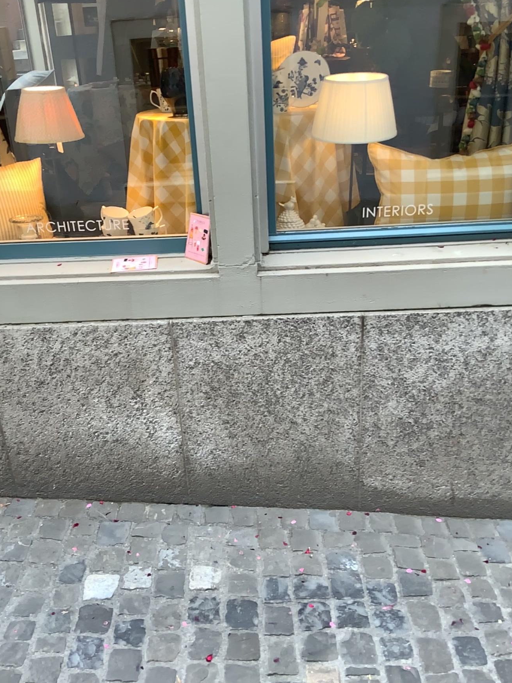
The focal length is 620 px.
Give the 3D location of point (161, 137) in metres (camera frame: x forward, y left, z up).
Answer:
(2.21, 0.34, 0.73)

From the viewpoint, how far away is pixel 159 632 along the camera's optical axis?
179cm

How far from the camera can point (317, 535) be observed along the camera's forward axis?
2175 millimetres

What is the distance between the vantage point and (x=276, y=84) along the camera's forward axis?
241 centimetres

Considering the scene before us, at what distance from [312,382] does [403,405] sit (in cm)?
33

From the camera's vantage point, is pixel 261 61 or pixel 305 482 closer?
pixel 261 61

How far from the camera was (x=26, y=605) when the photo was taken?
6.07 ft

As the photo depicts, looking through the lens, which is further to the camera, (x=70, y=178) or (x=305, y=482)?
(x=70, y=178)

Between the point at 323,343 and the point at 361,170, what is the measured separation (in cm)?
82

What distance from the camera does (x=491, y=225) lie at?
2069 millimetres

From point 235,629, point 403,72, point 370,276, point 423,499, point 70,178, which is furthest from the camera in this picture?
point 70,178

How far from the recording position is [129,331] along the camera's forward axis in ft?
6.64

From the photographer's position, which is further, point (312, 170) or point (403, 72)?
point (403, 72)

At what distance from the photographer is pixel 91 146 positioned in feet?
11.2

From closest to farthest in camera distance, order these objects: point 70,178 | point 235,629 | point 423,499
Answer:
point 235,629 < point 423,499 < point 70,178

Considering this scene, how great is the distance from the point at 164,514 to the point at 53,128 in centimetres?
136

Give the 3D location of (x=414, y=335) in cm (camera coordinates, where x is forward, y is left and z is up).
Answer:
(203, -51, 2)

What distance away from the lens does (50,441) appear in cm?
219

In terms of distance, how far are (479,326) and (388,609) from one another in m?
0.92

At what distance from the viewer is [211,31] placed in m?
1.66

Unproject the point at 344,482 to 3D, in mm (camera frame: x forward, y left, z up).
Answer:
(2254, -316, -504)

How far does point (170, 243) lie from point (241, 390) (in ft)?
1.79

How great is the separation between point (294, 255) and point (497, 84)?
0.90 metres
